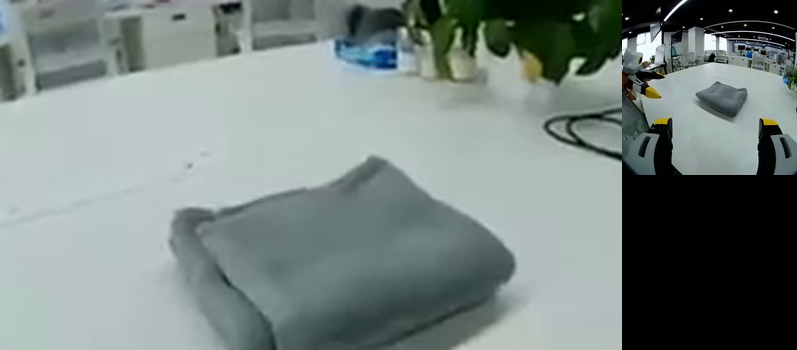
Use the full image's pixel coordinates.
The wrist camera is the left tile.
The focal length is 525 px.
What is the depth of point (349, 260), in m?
0.333
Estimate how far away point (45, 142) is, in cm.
71.9
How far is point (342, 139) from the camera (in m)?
0.644
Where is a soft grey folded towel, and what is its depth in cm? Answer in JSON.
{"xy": [344, 262], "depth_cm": 33.1}
